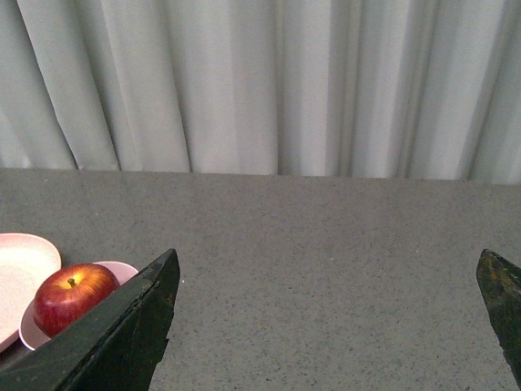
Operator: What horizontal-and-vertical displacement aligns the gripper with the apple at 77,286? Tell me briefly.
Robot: It needs 21.9 cm left and 20.0 cm down.
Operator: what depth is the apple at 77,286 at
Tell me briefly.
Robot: The camera is 35.3 cm from the apple at 77,286.
